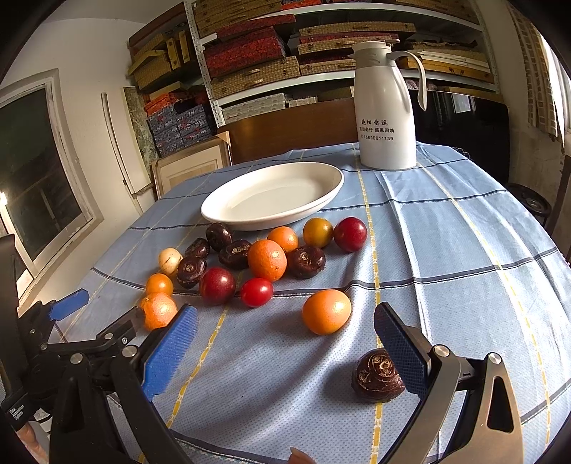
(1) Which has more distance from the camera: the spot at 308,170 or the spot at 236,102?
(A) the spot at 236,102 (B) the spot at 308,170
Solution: (A) the spot at 236,102
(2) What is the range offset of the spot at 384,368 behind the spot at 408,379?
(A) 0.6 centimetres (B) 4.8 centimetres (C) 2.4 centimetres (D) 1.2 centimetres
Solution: (B) 4.8 centimetres
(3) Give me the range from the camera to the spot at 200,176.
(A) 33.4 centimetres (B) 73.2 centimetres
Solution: (B) 73.2 centimetres
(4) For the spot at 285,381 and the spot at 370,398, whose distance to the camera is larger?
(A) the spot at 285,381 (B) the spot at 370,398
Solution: (A) the spot at 285,381
